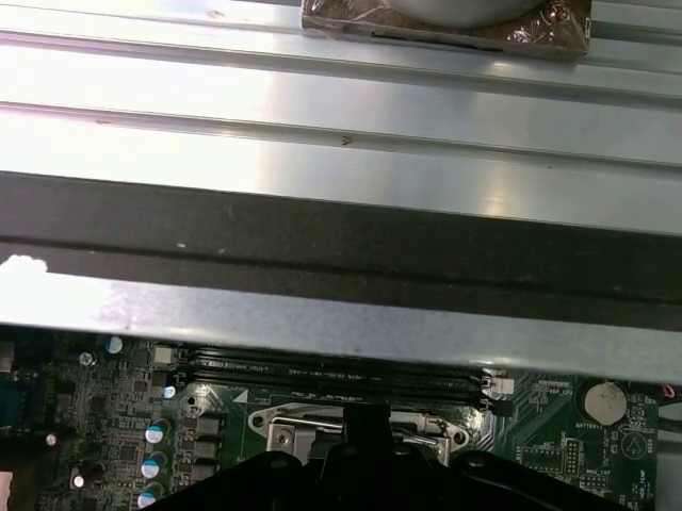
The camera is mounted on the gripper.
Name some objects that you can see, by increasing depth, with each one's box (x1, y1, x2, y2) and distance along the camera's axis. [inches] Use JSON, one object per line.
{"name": "green computer motherboard", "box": [0, 329, 659, 511], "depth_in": 7.6}
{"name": "brown cardboard box", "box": [303, 0, 591, 60], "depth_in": 9.0}

